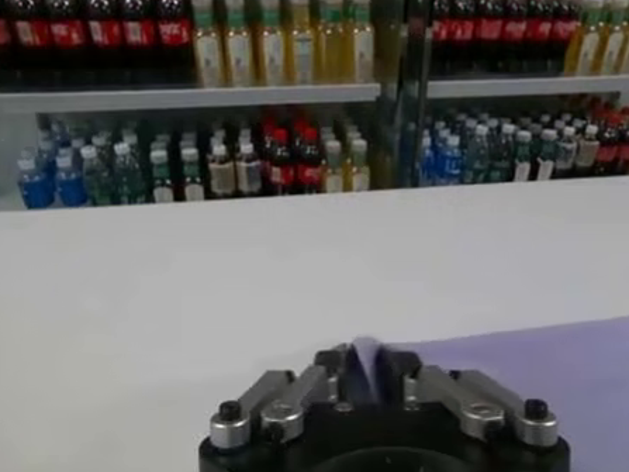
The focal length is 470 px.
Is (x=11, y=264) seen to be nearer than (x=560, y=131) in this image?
Yes

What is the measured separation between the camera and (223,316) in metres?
0.263

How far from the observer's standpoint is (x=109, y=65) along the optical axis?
1.070 meters

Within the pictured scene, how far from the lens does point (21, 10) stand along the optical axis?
3.247ft

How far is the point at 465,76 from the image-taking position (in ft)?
3.917

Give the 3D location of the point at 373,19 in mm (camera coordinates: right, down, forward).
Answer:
(145, -523, 1127)

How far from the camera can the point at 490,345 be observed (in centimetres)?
23.9

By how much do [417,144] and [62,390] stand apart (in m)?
1.052

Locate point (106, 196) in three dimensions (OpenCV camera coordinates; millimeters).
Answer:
(-510, -96, 1169)

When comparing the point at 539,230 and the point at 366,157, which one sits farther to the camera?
the point at 366,157

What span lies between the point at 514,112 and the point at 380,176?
1.943 feet

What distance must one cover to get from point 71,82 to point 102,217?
2.852ft

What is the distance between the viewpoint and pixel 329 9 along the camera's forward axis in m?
1.092

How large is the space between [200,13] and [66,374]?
3.280ft

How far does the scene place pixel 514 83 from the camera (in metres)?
1.196

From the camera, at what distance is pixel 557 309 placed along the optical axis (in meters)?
0.265

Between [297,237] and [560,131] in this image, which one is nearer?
[297,237]

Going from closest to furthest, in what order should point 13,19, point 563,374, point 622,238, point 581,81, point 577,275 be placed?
point 563,374 < point 577,275 < point 622,238 < point 13,19 < point 581,81

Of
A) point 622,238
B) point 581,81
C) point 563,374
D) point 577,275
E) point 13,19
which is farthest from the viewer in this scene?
point 581,81

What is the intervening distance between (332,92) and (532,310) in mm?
958

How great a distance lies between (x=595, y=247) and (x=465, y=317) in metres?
0.140

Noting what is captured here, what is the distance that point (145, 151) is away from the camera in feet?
3.970

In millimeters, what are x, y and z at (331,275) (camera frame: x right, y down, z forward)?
(11, 25, 296)
